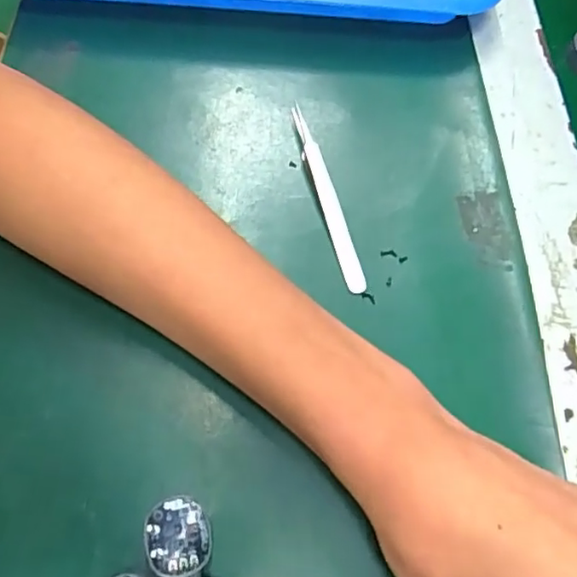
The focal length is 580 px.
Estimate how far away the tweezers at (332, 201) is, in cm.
30.8
